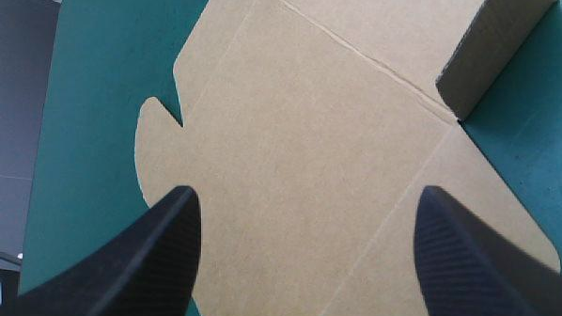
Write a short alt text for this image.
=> Two dark gripper fingers over a creased piece of brown cardboard on a teal surface.
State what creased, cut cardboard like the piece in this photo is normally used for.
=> It is normally folded into a box or similar packaging to hold things.
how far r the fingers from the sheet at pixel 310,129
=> approx. 27.6 cm
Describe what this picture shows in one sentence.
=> A flattened piece of brown cardboard with crease lines and a notch lies on a dark teal surface, with two dark gripper fingers at the bottom of the view.
